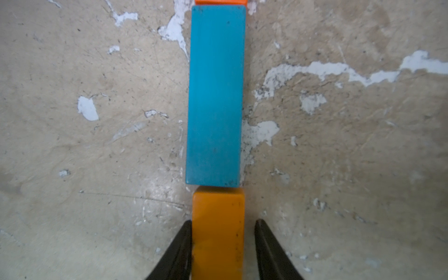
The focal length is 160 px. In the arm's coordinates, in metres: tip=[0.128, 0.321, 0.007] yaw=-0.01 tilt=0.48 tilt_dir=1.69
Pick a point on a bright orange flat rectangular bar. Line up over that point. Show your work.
Bright orange flat rectangular bar: at (218, 230)
Where the gripper would land: (223, 229)
Offset right in the picture: about -0.002 m
Offset up in the picture: about 0.006 m
Picture right, in the arm's axes = (cos(yaw), sin(yaw)) = (cos(-0.01), sin(-0.01)) = (1.000, -0.010)
Picture up, in the arm's axes = (-sin(yaw), cos(yaw)) = (0.010, 1.000)
Move = offset right * picture right + offset up * picture up = -0.002 * (1.000, -0.010) + 0.006 * (0.010, 1.000) = (-0.002, 0.006) m
New position = tip + move = (0.128, 0.321) + (-0.002, 0.006) = (0.126, 0.327) m
Distance to move = sqrt((-0.002)^2 + 0.006^2) = 0.006 m
Lined up before the move (within 0.02 m)? 0.006 < 0.02, so yes
